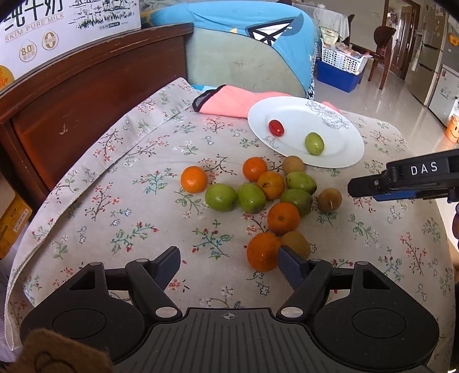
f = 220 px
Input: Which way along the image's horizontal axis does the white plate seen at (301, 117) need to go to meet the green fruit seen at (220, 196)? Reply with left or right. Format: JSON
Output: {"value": "left"}
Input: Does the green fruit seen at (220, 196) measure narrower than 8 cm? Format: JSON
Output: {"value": true}
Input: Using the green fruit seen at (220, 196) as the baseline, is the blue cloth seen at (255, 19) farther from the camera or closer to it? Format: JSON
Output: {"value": "farther"}
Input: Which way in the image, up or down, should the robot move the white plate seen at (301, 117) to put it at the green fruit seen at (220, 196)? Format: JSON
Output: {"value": "down"}
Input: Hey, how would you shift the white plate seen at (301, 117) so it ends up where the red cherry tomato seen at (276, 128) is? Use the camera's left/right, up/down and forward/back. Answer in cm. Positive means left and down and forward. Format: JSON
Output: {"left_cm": 6.2, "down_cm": 4.5, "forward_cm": -5.4}
